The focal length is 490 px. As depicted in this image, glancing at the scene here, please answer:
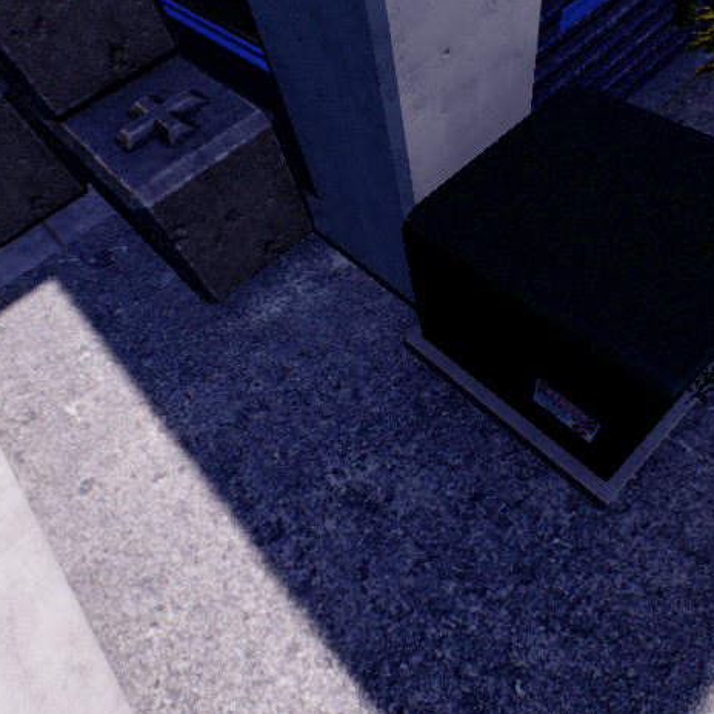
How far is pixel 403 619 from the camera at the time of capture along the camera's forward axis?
95.6 inches

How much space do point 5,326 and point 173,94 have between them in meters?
2.31

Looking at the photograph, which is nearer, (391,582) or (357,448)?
(391,582)

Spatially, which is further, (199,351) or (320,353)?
(199,351)

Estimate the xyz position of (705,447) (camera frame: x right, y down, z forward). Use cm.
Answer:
(189, 49, 250)

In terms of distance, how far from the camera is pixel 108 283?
13.5ft

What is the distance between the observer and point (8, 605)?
3047 millimetres

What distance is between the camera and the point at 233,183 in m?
3.05

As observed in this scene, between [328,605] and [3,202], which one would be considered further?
[3,202]

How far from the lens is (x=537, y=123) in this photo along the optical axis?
2402mm

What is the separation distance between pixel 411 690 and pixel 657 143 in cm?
278

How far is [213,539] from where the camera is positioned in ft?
9.40

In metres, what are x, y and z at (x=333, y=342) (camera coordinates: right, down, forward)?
(-0.15, -0.10, 3.38)

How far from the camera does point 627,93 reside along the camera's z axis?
3.77m

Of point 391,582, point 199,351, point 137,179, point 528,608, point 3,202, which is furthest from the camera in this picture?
point 3,202

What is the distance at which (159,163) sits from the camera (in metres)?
2.86

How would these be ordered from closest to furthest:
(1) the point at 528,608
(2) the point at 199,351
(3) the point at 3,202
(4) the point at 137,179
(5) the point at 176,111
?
(1) the point at 528,608
(4) the point at 137,179
(5) the point at 176,111
(2) the point at 199,351
(3) the point at 3,202

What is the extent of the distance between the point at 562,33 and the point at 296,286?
2317mm

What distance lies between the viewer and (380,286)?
3.53 m

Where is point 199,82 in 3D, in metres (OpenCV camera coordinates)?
(-0.97, -1.72, 3.22)

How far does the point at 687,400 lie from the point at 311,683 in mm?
2422

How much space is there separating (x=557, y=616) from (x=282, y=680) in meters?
1.38

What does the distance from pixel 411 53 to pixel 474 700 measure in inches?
110
